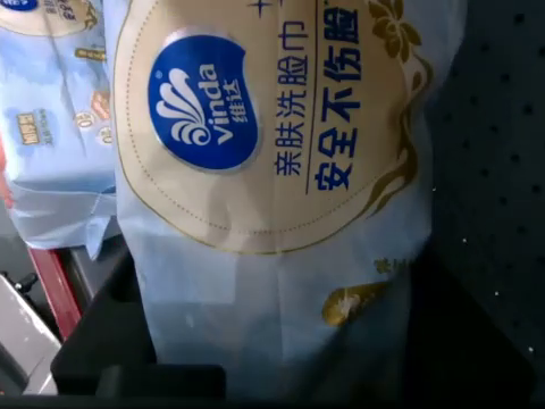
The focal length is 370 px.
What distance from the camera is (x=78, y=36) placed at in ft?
0.653

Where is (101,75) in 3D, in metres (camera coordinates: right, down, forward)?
(-0.094, -0.071, 0.196)

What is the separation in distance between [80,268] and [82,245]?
0.65 inches

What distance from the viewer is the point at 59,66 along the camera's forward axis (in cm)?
18.4

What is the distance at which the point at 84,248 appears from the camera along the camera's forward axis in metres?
0.262

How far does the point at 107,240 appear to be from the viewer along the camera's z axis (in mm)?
266

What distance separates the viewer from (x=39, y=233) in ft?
0.769

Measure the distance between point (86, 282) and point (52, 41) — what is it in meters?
0.161

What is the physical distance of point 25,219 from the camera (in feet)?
0.701

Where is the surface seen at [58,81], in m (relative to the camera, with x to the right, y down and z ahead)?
(-0.109, -0.063, 0.179)

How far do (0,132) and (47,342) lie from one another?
0.842 meters

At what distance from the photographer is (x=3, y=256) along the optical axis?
107.0cm

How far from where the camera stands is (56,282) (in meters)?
0.261

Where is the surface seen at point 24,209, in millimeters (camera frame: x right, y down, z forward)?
(-144, 3, 203)

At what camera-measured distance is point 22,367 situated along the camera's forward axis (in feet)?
2.588
